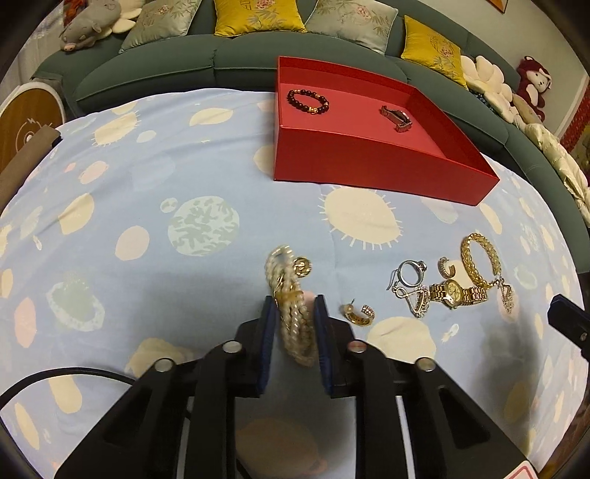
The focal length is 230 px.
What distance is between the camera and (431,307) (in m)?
0.138

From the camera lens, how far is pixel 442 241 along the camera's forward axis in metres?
0.171

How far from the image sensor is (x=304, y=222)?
0.158 meters

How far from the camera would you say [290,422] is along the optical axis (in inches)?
3.68

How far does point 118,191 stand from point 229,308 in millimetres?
148

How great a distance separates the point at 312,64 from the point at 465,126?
87.4 cm

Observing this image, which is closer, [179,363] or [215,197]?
[179,363]

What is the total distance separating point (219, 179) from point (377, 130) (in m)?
0.207

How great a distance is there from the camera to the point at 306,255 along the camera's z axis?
145 mm

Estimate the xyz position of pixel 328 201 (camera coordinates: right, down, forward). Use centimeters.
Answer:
(2.4, -3.5, 17.1)

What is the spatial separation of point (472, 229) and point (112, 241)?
1.070ft

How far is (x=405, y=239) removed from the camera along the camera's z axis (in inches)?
6.47

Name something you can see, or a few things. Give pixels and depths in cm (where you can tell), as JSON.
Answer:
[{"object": "small gold earring", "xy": [360, 313], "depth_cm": 13.0}, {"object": "pearl bracelet", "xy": [284, 265]}]

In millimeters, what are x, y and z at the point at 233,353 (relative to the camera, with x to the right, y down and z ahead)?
(-22, 38, 73)

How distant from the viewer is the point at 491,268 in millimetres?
166

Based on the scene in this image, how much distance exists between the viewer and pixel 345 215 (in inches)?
6.56

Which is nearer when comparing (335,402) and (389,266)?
(335,402)

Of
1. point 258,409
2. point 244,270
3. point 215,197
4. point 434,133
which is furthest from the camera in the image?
point 434,133
